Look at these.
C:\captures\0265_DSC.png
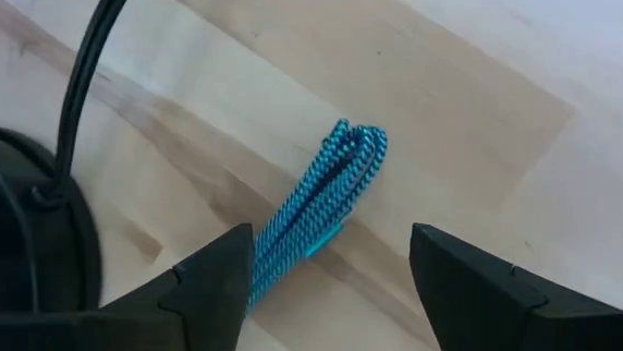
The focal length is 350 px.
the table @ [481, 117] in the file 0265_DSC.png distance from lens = 12 cm
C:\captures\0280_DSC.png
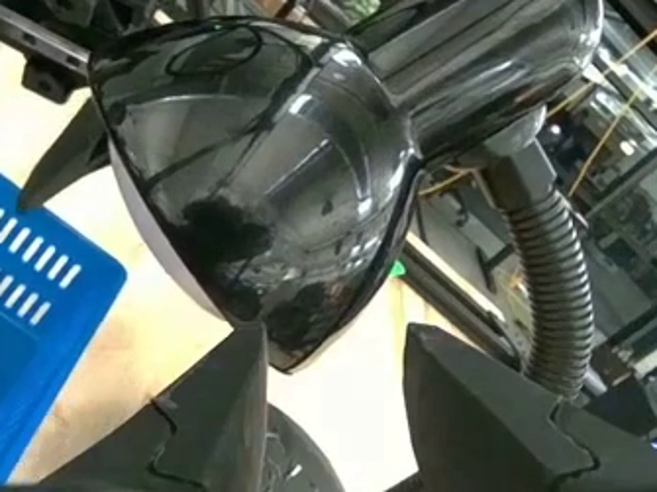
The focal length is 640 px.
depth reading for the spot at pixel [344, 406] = 47 cm
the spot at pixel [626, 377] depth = 350 cm
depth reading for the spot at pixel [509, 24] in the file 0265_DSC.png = 12 cm
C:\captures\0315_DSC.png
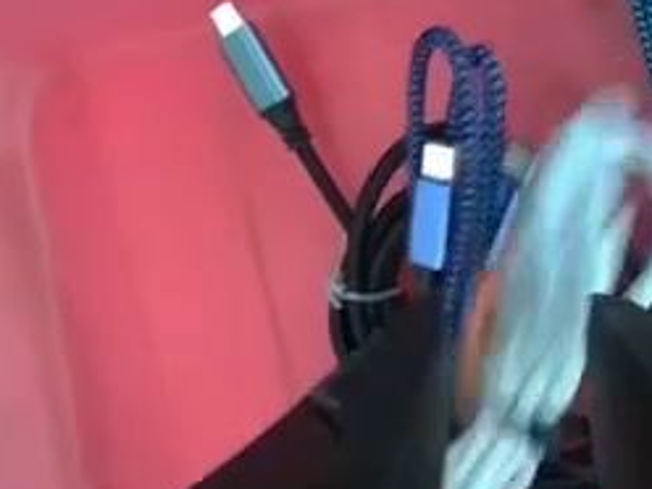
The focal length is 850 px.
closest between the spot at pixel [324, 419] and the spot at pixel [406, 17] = the spot at pixel [324, 419]
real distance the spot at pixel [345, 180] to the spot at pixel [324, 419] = 15 cm
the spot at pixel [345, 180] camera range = 23 cm
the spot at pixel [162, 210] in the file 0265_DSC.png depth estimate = 15 cm
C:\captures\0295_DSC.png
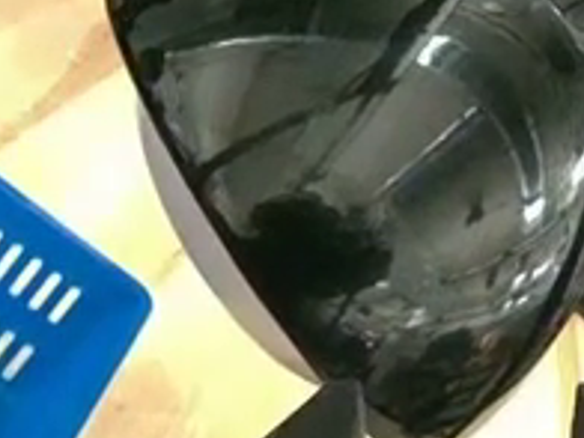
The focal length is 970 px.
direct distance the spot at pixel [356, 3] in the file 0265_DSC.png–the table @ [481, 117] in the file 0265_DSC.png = 6 cm
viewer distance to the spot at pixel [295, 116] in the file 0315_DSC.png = 22 cm
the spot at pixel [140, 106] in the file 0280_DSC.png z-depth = 19 cm
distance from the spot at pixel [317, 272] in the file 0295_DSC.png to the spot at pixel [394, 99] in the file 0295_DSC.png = 4 cm
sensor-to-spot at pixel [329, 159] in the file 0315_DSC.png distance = 23 cm
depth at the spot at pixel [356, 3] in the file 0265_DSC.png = 13 cm
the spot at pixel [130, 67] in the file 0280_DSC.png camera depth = 19 cm
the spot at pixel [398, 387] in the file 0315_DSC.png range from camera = 8 cm
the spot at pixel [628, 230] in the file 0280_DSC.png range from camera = 464 cm
